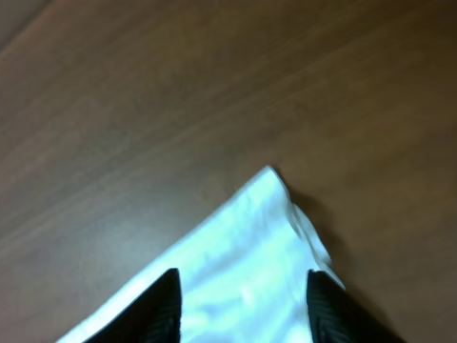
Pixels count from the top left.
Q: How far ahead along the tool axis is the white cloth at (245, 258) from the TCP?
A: About 117 millimetres
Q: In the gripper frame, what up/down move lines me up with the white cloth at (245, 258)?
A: Down by 90 millimetres
